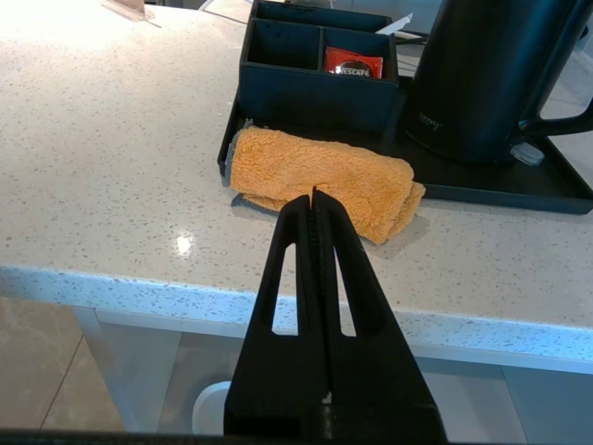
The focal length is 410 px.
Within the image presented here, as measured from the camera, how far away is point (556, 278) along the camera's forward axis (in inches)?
13.02

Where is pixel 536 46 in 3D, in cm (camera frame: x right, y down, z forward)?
(20.1, -14.8, 35.1)

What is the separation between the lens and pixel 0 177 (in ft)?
1.071

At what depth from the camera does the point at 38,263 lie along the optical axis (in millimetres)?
271

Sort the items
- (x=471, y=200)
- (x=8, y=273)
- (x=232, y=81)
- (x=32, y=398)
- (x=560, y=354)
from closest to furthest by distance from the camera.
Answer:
(x=8, y=273) < (x=560, y=354) < (x=471, y=200) < (x=232, y=81) < (x=32, y=398)

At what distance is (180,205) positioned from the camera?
1.082ft

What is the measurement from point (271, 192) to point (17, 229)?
0.191 m

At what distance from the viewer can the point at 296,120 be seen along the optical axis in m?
0.437

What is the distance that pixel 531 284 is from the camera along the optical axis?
1.061 ft

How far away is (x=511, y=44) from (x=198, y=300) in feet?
1.083

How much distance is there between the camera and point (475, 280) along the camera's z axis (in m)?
0.318

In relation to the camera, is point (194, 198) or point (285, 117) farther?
point (285, 117)

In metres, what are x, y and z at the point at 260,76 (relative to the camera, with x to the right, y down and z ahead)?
(-0.038, -0.145, 0.404)

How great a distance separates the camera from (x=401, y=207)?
326mm

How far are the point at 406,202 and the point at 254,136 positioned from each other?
0.434 feet

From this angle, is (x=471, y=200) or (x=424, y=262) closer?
(x=424, y=262)

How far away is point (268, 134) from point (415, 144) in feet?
0.609

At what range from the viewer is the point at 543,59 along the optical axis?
0.359 m

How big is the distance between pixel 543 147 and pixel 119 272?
440 millimetres

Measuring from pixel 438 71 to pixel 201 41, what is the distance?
33.5cm

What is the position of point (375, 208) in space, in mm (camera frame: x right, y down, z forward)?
(60, -11, 316)

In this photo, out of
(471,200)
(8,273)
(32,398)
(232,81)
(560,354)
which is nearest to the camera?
(8,273)

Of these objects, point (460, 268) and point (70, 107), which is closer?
point (460, 268)
